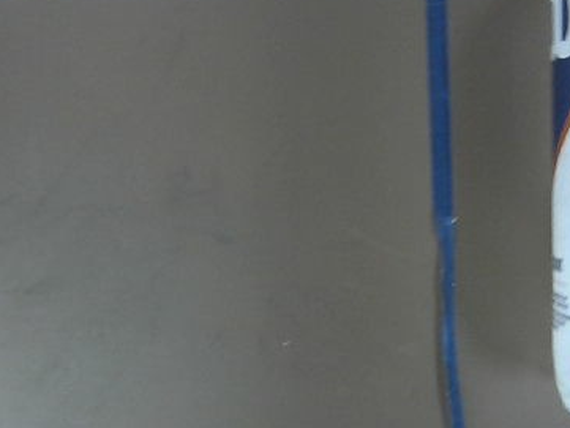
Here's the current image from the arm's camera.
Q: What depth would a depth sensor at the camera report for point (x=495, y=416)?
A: 0.364m
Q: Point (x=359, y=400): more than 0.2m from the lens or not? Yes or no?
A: Yes
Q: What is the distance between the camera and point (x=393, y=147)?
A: 0.354m
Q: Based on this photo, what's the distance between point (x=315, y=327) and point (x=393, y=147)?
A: 0.096m
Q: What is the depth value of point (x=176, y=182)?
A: 0.356m
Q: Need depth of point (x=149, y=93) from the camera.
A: 0.353m
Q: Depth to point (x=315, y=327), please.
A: 0.361m
